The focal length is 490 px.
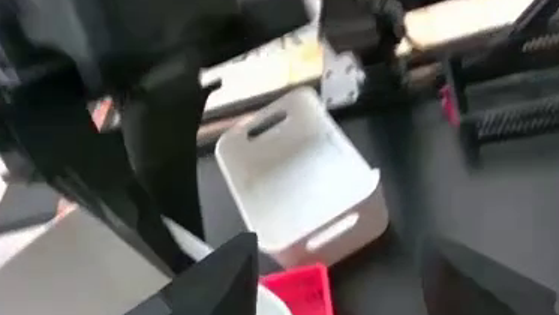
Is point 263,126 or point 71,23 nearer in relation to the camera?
point 71,23

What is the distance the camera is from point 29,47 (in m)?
0.148

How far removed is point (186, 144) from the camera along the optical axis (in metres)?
0.190

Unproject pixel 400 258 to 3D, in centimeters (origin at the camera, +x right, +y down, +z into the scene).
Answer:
(12.5, 10.4, 49.2)

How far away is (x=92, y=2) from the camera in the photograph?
11.3cm

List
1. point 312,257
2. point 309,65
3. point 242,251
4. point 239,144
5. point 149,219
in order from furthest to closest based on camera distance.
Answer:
point 309,65 > point 239,144 > point 312,257 > point 149,219 > point 242,251

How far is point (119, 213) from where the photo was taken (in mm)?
171

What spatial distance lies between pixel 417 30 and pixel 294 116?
233 millimetres

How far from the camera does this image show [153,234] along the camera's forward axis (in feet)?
0.593

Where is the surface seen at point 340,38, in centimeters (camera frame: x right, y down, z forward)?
(7.3, -14.1, 57.6)

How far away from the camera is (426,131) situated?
584 millimetres

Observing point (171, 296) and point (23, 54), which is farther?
point (23, 54)

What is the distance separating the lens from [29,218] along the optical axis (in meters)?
2.290

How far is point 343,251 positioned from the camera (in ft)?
1.665

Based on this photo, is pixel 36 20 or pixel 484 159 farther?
pixel 484 159

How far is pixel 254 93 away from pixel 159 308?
2.289 feet

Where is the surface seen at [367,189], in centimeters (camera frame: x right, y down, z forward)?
(8.7, 3.2, 47.1)

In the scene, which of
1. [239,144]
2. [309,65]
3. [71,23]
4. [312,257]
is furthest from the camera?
[309,65]

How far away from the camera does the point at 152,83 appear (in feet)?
0.556

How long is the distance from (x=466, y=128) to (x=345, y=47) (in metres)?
0.172

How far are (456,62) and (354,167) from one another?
0.182 metres

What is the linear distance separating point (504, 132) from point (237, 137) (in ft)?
1.025

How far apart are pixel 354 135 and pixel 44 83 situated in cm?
50.2
